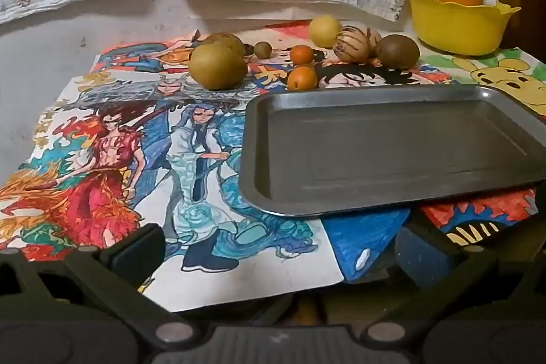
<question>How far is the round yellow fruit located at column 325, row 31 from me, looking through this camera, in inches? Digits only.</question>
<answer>22.1</answer>
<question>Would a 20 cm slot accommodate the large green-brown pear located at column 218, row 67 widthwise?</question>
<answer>yes</answer>
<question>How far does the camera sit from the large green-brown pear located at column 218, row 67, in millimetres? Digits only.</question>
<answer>410</answer>
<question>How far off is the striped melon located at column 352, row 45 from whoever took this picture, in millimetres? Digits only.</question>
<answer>494</answer>
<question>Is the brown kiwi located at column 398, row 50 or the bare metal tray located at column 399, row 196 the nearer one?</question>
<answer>bare metal tray</answer>
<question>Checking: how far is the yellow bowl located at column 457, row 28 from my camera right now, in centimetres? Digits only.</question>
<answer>51.7</answer>
